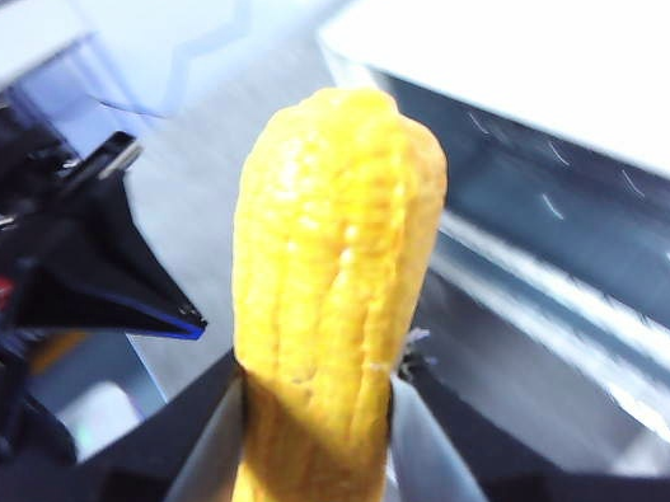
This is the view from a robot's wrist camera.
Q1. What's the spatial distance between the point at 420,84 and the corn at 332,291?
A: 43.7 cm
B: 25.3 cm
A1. B

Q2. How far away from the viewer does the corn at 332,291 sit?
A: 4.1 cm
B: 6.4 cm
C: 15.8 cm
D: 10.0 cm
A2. D

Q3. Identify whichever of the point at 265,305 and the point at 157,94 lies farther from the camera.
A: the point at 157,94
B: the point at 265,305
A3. A

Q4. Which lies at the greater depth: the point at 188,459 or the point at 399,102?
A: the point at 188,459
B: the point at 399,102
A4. B

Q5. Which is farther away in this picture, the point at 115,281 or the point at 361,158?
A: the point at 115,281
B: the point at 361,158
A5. A

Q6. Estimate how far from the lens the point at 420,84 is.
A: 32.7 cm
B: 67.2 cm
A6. A

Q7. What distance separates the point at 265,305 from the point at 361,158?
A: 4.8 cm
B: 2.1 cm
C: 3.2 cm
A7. C

